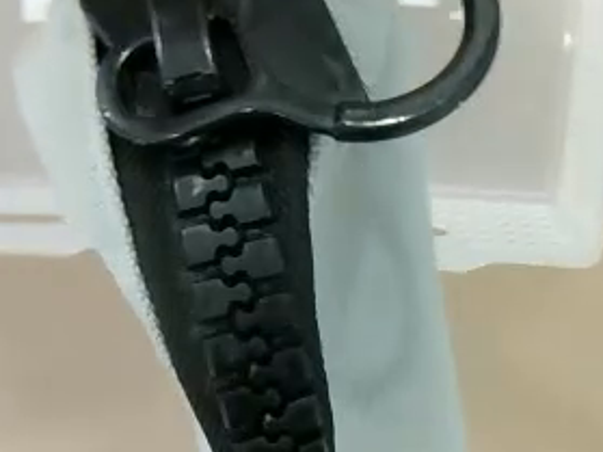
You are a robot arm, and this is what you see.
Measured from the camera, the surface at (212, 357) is 10.7cm away.
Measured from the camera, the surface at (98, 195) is 11.1cm away.
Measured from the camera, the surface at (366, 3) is 12.5cm away.
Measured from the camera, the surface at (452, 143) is 44.9cm away.
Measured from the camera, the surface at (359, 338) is 16.0cm away.
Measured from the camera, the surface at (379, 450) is 17.1cm away.
